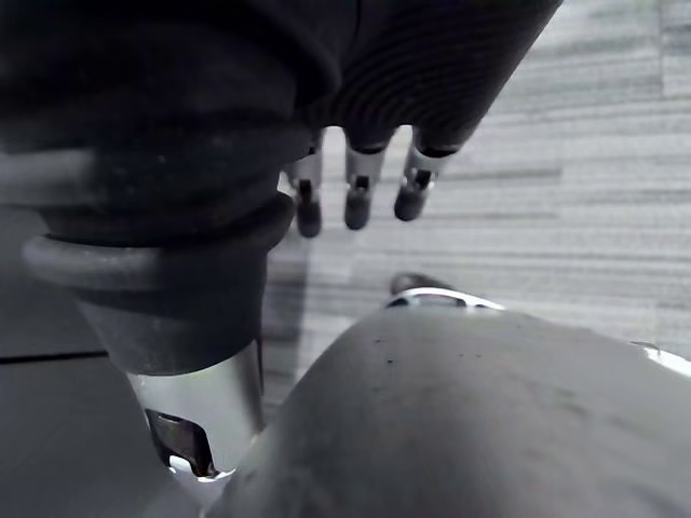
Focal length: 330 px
Which is the more faraway one, pixel column 454, row 195 or pixel column 403, row 451? pixel column 454, row 195
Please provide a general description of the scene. The photo is a close view of a robotic hand with dark, ribbed parts and several fingers that have shiny metallic joints. A large, smooth grey form fills the lower part of the view. Behind them is a pale, streaked surface, with a darker grey area on the left.
Is pixel column 222, row 364 in front of pixel column 339, row 290, as seen from the camera? yes
Which one is farther, camera-wise: pixel column 292, row 188 or pixel column 634, row 69? pixel column 634, row 69
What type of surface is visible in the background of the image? The background shows a pale grey surface with a streaked, plank-like pattern.
How far back from the lens is the grey plank floor at column 605, row 161? Roughly is fine. 51 centimetres
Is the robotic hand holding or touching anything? No object is clearly seen in the grasp of the robotic hand, and it cannot be determined whether it is touching anything.
